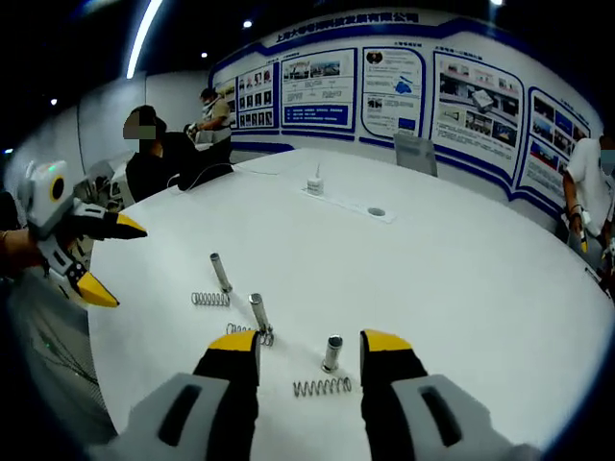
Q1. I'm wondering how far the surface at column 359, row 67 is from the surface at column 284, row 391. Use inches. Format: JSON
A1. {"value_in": 98.7}

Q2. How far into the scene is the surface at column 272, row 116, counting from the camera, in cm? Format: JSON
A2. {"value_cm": 267.9}

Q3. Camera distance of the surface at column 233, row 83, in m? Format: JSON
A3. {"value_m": 2.768}

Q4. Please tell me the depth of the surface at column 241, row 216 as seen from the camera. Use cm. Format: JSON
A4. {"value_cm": 42.0}

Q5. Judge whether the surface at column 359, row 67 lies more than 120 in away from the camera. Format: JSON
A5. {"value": false}

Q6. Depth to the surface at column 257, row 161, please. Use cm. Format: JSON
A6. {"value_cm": 85.6}

